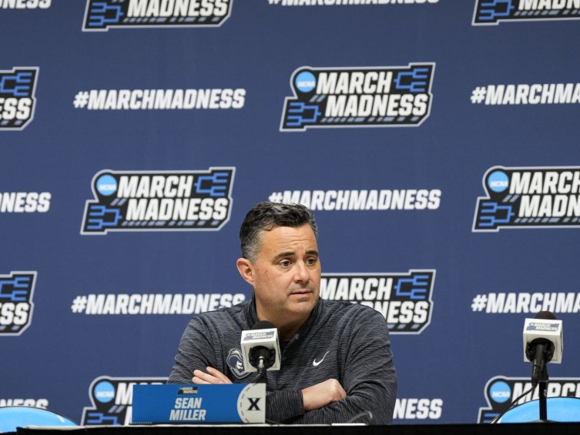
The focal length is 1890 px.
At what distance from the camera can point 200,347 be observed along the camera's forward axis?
655cm

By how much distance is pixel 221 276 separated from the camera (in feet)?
32.1

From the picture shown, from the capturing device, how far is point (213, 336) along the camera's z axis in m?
6.63

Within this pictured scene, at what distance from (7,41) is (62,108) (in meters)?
0.51

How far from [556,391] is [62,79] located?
3122 millimetres

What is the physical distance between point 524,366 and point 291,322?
2981 mm

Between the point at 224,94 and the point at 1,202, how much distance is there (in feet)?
4.33

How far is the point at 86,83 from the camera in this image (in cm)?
1015

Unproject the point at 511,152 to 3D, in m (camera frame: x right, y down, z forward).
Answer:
(1.14, -0.34, 9.70)

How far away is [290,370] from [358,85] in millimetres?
3631

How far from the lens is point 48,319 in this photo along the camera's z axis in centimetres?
984

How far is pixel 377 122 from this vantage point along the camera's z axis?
9888mm

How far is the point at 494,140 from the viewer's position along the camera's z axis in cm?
973

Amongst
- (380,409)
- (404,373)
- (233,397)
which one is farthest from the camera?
(404,373)

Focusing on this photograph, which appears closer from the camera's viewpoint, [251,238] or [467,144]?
[251,238]

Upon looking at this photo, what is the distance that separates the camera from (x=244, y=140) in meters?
9.97

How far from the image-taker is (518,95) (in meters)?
9.79

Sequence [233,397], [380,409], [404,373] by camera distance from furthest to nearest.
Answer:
[404,373]
[380,409]
[233,397]

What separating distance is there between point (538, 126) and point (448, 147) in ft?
1.54

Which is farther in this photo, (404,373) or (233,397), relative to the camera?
(404,373)

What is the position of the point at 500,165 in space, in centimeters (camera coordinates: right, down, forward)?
(108, -27, 971)

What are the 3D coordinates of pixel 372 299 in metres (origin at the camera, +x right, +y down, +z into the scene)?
(0.42, 0.42, 9.61)
